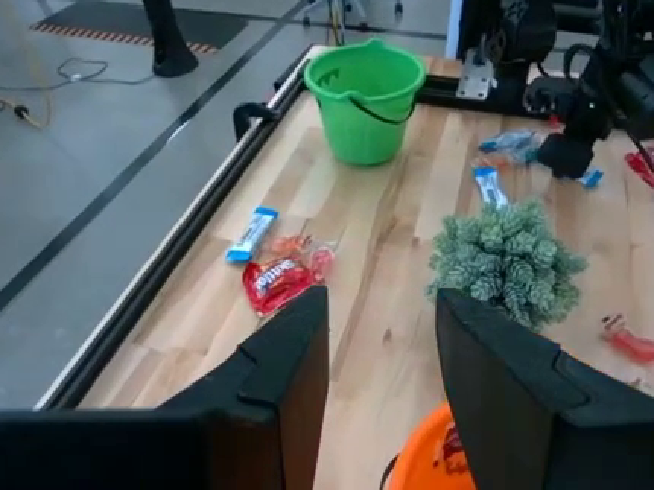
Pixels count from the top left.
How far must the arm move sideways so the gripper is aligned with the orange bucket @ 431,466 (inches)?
Right: 2.1 in.
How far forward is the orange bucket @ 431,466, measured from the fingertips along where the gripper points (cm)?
About 17.1 cm.
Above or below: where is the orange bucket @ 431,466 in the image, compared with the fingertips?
Below.
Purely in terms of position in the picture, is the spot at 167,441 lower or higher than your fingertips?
Lower.
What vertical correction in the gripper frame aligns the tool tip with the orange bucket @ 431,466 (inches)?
Down: 8.9 in.
